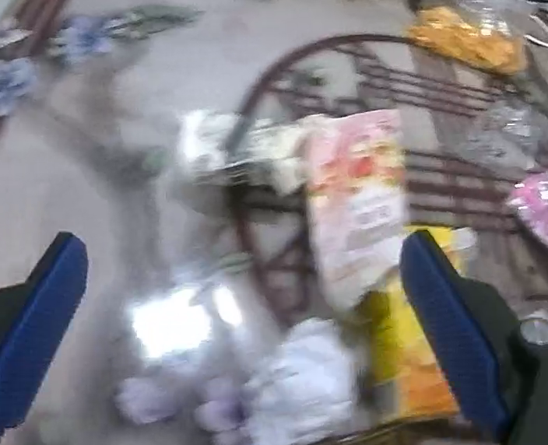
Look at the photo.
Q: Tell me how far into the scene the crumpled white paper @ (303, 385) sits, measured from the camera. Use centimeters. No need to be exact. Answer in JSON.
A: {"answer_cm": 24}
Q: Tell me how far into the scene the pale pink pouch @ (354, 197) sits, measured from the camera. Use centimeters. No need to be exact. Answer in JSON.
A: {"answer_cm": 31}
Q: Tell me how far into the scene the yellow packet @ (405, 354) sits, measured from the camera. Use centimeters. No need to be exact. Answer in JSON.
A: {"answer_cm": 28}
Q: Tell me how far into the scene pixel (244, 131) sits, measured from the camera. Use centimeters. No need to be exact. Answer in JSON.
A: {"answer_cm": 33}
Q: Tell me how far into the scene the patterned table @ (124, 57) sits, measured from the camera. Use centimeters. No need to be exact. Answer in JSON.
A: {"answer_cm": 39}
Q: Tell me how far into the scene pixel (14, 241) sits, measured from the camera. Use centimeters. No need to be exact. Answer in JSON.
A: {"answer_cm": 29}
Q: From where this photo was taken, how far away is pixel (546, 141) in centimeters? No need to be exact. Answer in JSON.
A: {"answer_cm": 49}
